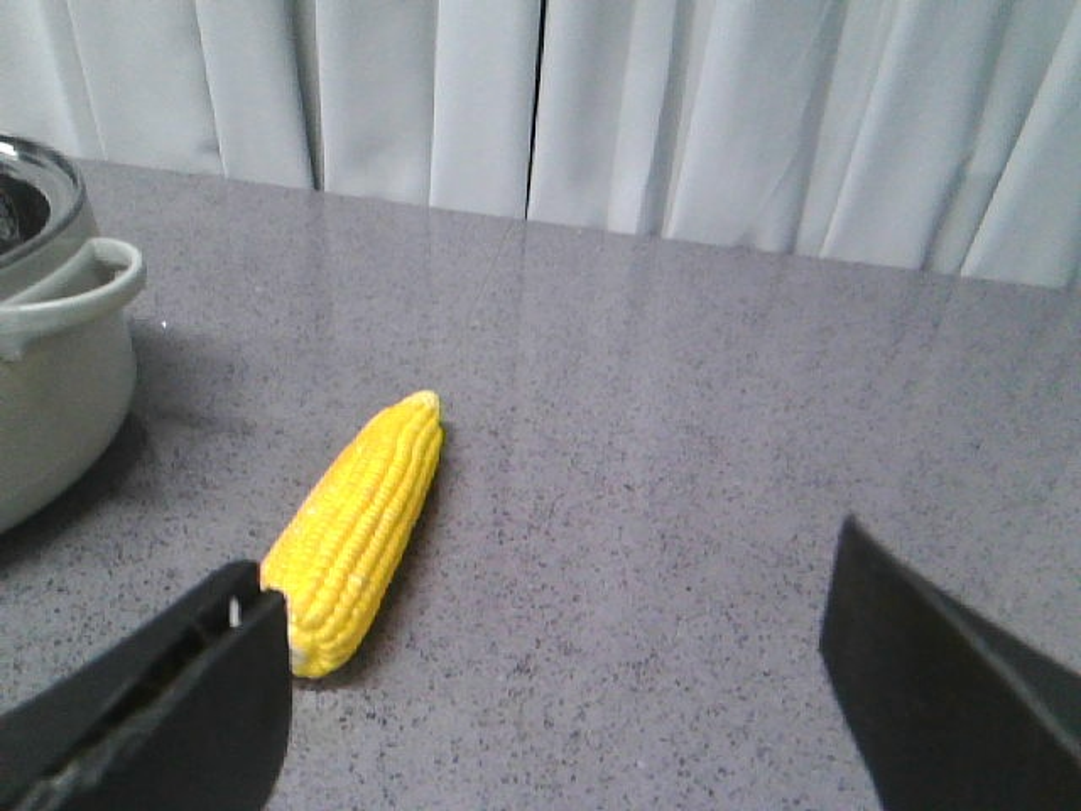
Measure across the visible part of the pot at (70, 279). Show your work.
Physical size ≈ 15.0 cm
Opposite edges: (72, 166), (72, 482)
Size in the image = 482 − 166 = 316 px
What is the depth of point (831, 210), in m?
0.727
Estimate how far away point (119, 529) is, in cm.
39.7
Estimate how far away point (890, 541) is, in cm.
43.9
